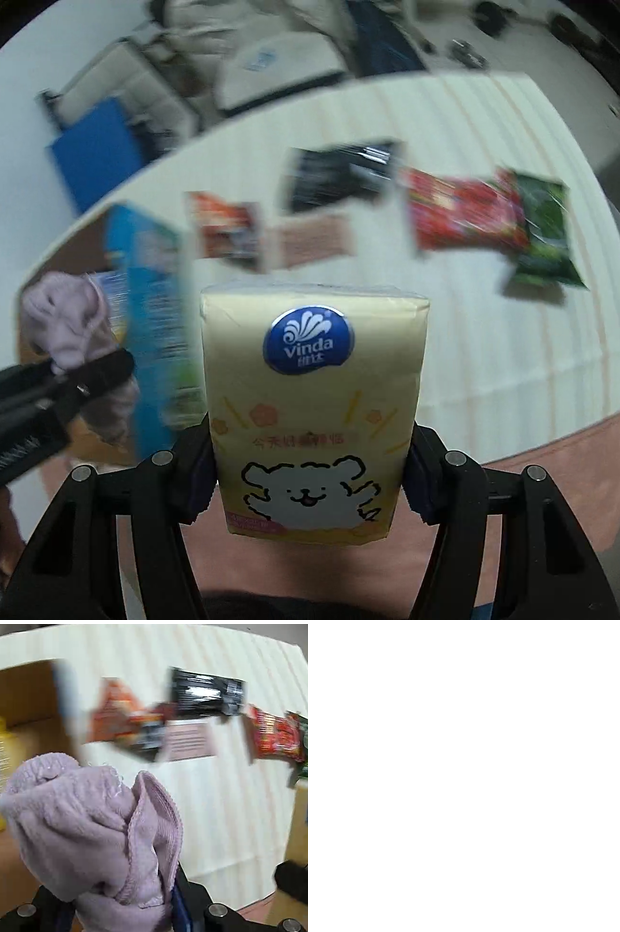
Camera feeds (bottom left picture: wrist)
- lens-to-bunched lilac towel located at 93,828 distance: 0.081 meters.
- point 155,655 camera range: 0.352 meters.
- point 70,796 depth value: 0.082 meters.
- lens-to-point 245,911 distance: 0.332 meters.
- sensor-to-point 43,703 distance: 0.245 meters.
